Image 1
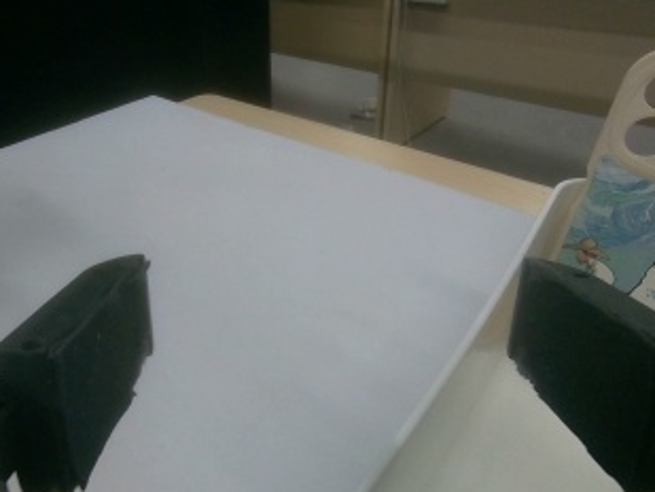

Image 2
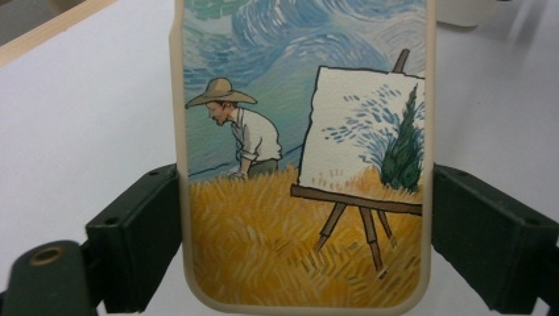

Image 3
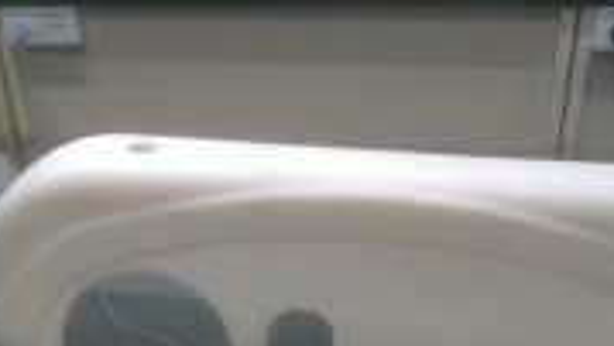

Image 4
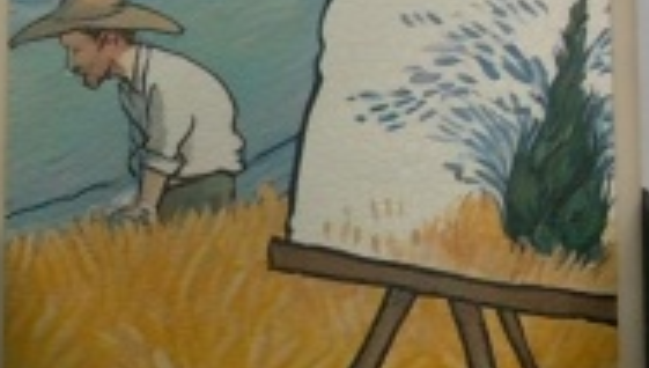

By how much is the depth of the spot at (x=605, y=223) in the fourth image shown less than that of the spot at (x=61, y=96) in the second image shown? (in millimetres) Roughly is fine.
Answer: 171 millimetres.
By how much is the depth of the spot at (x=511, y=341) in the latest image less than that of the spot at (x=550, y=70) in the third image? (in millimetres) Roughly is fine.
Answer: 1417 millimetres.
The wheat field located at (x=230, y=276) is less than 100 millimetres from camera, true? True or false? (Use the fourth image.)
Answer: True.
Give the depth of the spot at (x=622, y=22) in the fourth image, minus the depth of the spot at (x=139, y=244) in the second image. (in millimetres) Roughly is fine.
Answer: 26 millimetres.
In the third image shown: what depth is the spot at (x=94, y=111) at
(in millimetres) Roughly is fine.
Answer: About 1689 millimetres.
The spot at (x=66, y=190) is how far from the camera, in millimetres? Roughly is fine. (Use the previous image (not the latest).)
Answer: About 72 millimetres.
